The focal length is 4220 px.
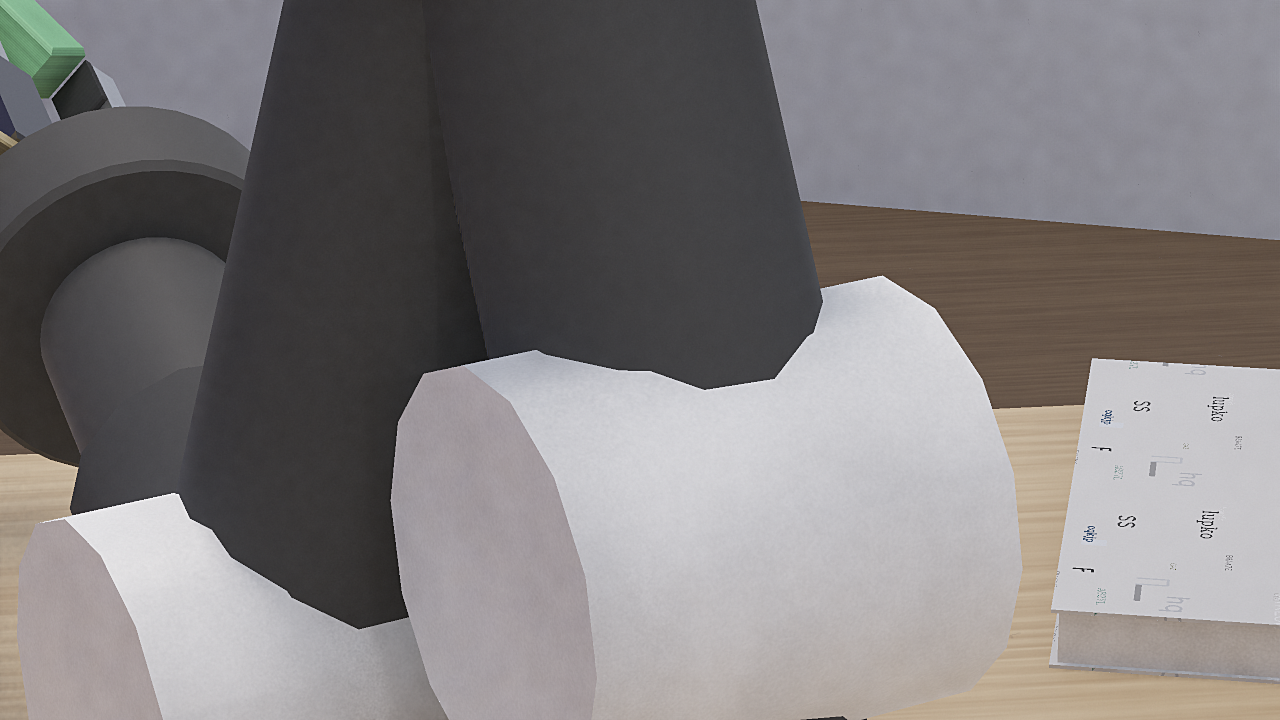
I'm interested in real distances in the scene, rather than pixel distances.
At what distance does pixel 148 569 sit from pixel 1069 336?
224.4cm

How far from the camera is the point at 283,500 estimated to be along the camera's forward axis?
2.692ft

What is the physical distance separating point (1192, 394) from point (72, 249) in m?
0.368

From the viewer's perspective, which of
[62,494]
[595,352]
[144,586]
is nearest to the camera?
[595,352]

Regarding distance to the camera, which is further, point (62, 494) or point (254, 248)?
point (62, 494)

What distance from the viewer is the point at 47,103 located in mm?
3405

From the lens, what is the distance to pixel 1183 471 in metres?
1.142

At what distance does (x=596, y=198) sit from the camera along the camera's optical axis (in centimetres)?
76.7

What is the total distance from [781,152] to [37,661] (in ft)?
0.648

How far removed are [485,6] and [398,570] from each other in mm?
121

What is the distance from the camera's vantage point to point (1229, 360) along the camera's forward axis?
2986mm

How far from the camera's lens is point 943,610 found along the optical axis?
2.556ft

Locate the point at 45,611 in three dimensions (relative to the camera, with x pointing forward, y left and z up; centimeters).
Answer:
(85.8, 12.1, -5.1)

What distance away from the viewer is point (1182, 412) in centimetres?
117.8

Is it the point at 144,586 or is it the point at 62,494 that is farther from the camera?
the point at 62,494

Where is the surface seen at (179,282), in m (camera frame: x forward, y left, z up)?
(0.945, 0.103, 0.017)

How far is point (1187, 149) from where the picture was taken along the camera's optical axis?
319.0 centimetres

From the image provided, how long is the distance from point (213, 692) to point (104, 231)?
0.585ft

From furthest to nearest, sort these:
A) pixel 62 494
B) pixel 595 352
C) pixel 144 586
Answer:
pixel 62 494 > pixel 144 586 > pixel 595 352

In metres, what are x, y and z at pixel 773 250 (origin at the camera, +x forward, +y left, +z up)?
(0.778, -0.025, 0.020)

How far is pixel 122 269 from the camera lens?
95.0 centimetres

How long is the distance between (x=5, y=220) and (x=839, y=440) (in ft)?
0.864

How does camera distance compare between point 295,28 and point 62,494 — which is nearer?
point 295,28
